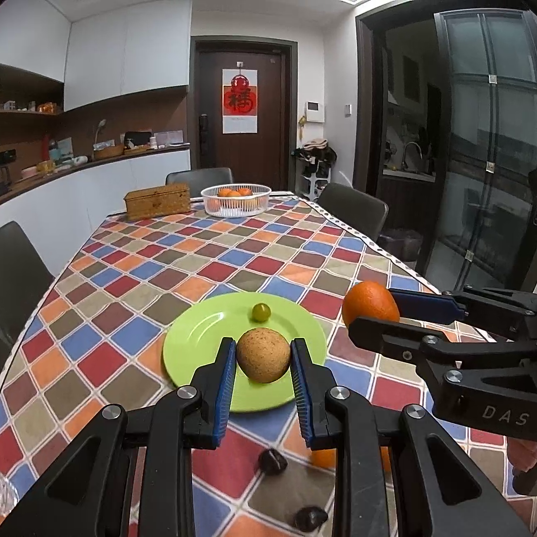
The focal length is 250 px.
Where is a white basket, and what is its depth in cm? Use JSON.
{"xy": [236, 199], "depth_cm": 84.5}
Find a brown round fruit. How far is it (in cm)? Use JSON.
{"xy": [263, 354], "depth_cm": 11.1}
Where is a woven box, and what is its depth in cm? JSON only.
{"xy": [158, 200], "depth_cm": 86.1}
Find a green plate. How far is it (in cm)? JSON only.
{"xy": [199, 331], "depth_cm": 36.4}
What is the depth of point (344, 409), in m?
0.071
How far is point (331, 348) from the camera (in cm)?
34.6
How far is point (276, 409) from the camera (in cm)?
26.4
